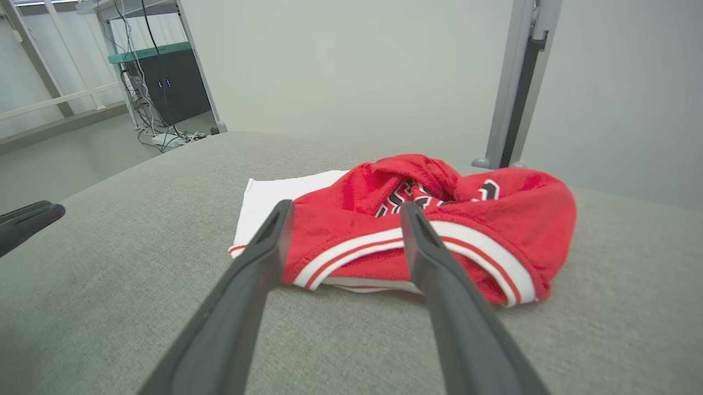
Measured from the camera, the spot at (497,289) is 0.165 m away.
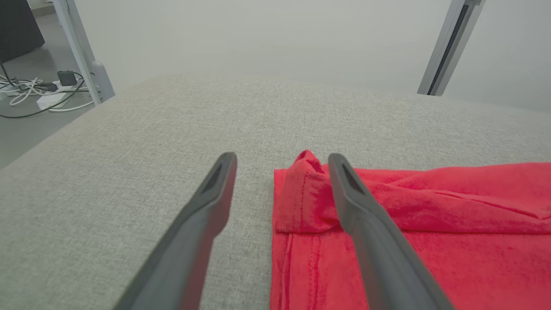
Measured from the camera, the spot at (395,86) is 0.638 m away.
